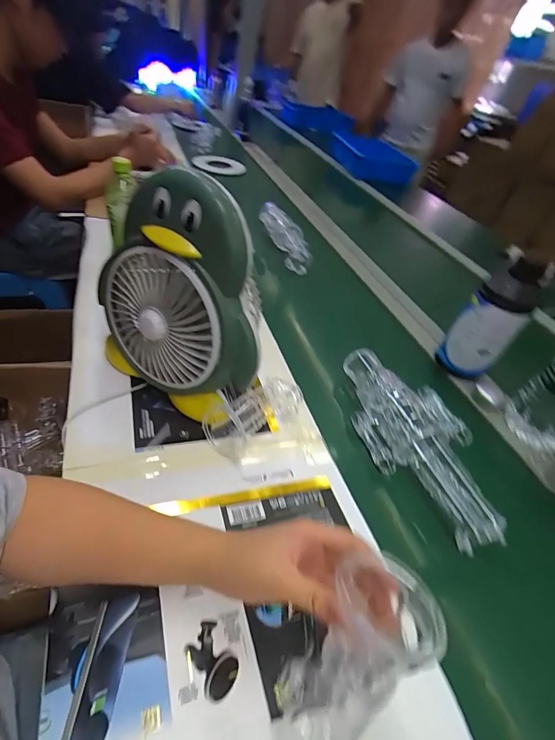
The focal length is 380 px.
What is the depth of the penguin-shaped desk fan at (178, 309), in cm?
47.7
